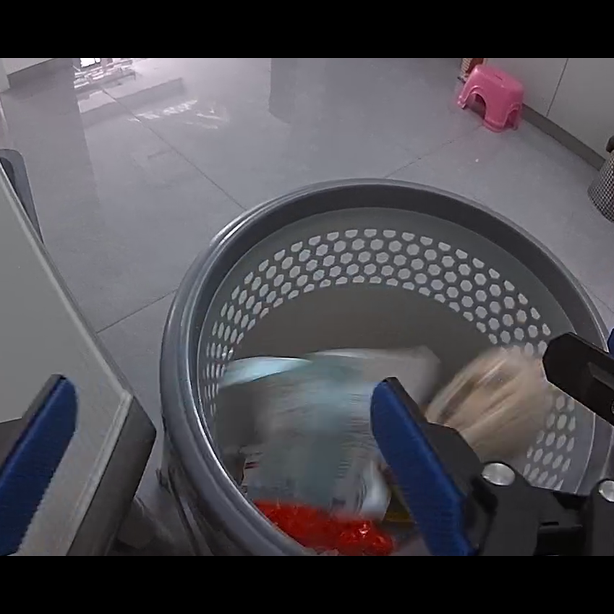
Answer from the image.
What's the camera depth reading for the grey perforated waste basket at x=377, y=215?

28.9 cm

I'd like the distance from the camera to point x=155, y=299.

106.1 cm

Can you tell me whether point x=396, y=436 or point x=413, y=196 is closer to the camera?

point x=396, y=436

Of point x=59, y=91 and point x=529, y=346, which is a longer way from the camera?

point x=59, y=91

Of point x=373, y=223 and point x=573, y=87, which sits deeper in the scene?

point x=573, y=87

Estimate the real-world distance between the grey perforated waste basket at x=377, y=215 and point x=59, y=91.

203.5 cm

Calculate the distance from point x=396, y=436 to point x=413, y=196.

21.8 cm

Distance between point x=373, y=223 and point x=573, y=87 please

213.8 cm

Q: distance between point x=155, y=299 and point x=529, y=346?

93.3 cm

